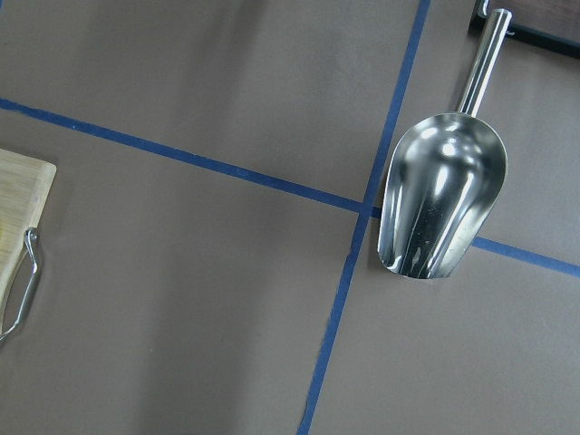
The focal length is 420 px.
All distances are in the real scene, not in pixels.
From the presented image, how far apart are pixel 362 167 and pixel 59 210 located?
286 millimetres

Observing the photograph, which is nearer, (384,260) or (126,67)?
(384,260)

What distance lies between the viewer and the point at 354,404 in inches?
14.85

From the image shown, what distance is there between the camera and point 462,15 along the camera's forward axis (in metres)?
0.41

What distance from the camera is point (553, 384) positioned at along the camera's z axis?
0.38 m

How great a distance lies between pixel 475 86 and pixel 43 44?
408 millimetres

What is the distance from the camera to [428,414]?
14.84 inches

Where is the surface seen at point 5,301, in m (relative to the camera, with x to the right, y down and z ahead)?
(-0.259, 0.078, 0.379)

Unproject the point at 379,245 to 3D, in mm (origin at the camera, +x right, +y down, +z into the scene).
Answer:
(79, 26, 375)

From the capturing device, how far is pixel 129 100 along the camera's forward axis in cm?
40.0

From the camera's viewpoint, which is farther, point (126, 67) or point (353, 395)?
point (126, 67)

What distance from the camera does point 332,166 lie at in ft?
1.30

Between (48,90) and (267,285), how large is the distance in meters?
0.28

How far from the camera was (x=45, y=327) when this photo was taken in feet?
1.25

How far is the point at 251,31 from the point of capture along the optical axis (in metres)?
0.41

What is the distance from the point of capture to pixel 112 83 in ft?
1.32

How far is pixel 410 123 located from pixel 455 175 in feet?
0.24

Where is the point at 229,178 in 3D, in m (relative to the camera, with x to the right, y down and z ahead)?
(-0.058, -0.036, 0.395)

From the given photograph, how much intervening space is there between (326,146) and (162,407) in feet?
0.93

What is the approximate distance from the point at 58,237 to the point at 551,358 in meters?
0.47
